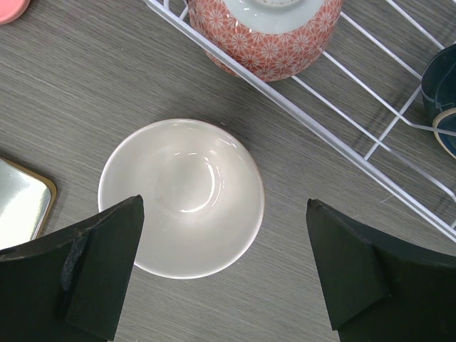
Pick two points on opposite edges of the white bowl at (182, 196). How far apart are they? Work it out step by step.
Physical size ≈ 11.4 cm
Edge pixels: (139, 130), (229, 265)
Size in pixels = √((229 − 139)² + (265 − 130)²) = 162 px
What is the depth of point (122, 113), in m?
0.243
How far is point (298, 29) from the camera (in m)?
0.176
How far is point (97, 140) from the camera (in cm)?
24.6
